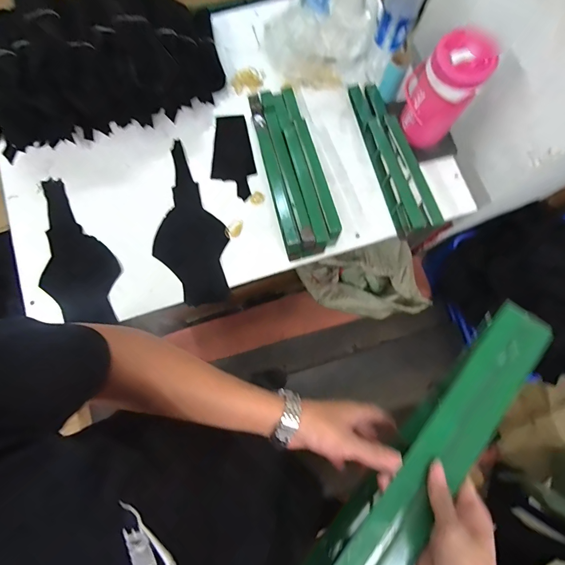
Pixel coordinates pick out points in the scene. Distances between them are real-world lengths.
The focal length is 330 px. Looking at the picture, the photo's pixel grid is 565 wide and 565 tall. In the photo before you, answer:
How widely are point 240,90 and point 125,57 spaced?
1.048ft

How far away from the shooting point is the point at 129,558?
17.2cm

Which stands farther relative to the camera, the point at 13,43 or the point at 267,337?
the point at 267,337

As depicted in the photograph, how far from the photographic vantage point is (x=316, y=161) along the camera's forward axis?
0.857m

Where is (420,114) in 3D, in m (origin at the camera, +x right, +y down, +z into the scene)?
(0.338, -0.412, 0.813)

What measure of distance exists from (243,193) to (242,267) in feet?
0.707

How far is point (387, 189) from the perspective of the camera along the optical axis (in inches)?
34.94

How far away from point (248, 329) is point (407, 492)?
113.1cm

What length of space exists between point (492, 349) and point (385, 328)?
44.36 inches

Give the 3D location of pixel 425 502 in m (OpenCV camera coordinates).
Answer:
(0.156, 0.240, 0.362)

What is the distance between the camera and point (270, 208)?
918 millimetres

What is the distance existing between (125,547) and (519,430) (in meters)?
1.823

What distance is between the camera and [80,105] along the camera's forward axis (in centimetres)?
86.4

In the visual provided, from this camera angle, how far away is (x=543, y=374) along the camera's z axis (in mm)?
1248

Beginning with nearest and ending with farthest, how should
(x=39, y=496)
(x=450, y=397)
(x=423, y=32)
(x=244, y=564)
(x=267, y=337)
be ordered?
(x=39, y=496) < (x=244, y=564) < (x=450, y=397) < (x=423, y=32) < (x=267, y=337)

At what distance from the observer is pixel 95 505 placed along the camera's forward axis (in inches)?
6.89

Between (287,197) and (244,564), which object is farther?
(287,197)

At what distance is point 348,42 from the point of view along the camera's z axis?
94.7cm

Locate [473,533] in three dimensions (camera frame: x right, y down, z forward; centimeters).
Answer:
(18.7, 24.5, 32.5)

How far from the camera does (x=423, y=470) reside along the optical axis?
374mm

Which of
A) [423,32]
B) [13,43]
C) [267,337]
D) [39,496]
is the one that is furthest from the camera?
[267,337]

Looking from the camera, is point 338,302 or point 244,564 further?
point 338,302

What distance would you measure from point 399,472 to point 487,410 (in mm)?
132
